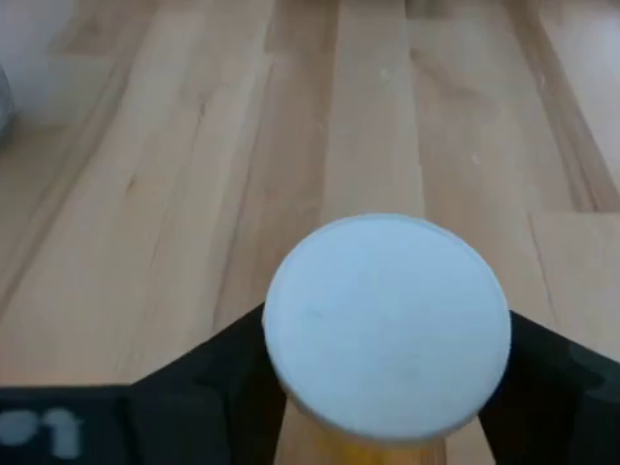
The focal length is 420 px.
### Point to a pill bottle.
(384, 327)

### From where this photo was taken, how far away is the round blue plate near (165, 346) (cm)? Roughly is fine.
I don't see any round blue plate in this image.

